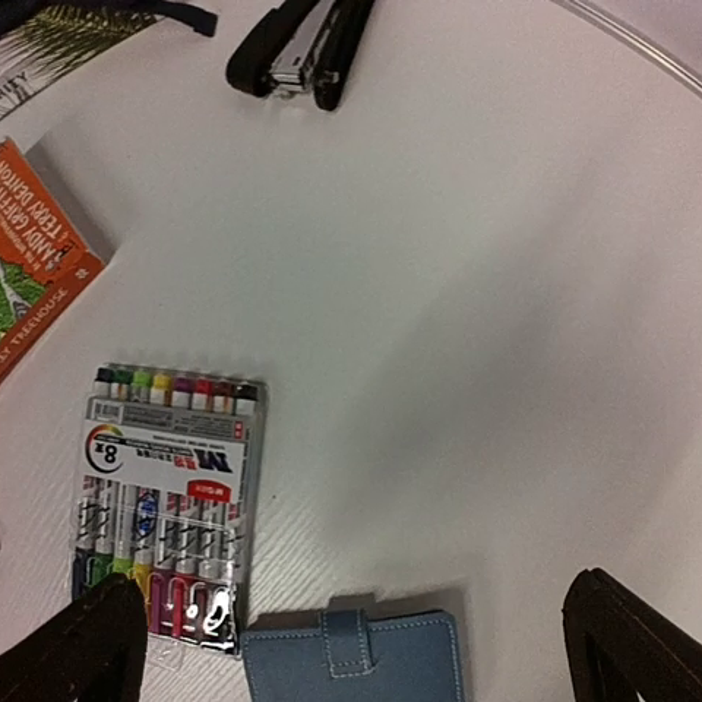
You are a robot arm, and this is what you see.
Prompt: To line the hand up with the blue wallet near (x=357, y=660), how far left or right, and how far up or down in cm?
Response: 0.3 to the left, then 13.4 down

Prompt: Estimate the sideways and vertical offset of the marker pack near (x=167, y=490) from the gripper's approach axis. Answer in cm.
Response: 9.8 to the left, then 7.9 down

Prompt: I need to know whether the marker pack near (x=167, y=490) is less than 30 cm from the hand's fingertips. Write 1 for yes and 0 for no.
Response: 1

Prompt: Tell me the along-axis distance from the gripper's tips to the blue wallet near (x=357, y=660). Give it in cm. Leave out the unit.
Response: 5.9

